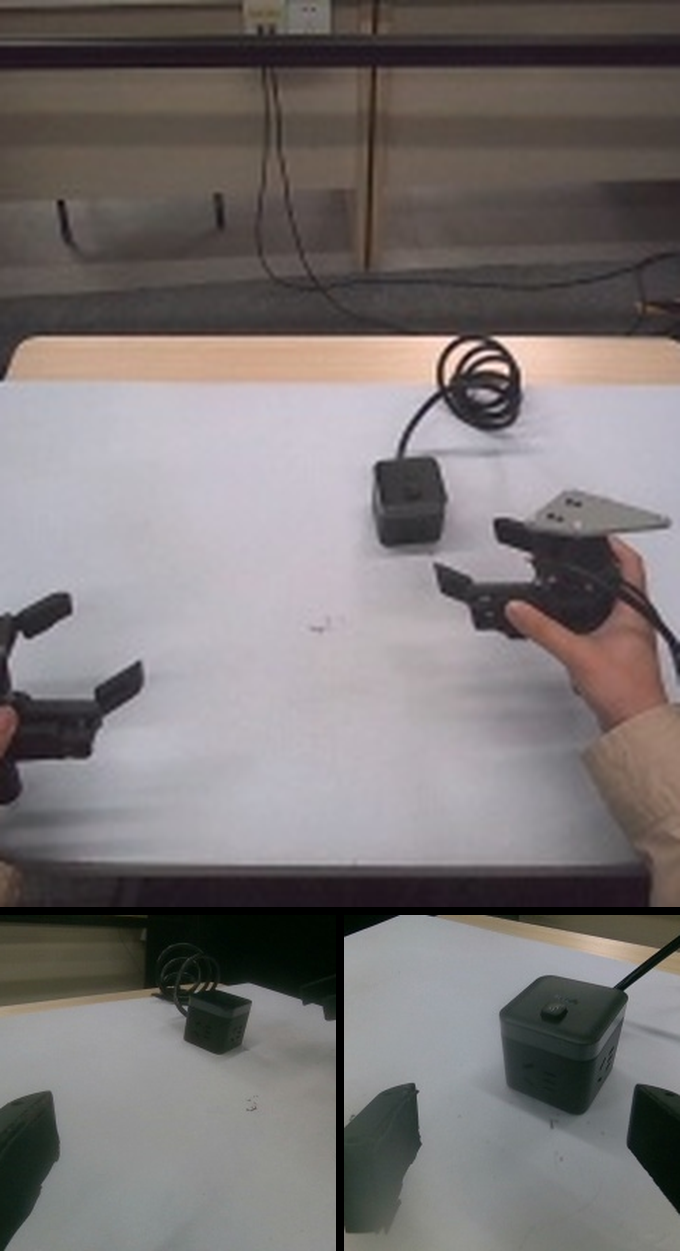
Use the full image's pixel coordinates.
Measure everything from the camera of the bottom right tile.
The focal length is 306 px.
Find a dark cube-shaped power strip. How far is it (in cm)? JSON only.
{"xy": [563, 1041], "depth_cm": 15.5}
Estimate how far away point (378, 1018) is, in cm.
29.2
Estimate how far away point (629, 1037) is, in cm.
23.5
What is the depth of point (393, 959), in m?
0.39
